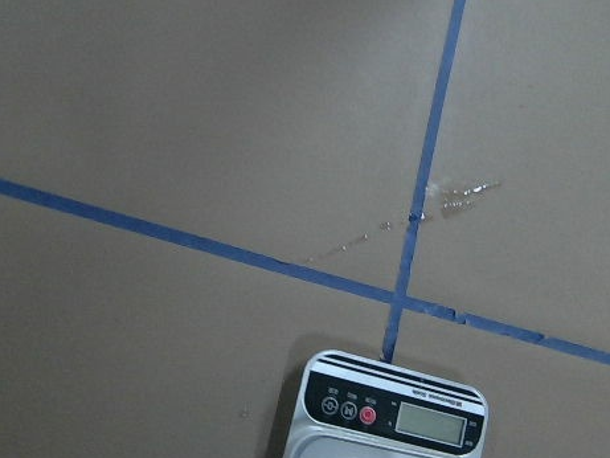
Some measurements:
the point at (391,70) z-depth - 50.0 centimetres
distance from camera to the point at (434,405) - 45.2 centimetres
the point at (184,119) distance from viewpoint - 45.6 centimetres
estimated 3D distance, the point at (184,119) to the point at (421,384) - 26.2 centimetres
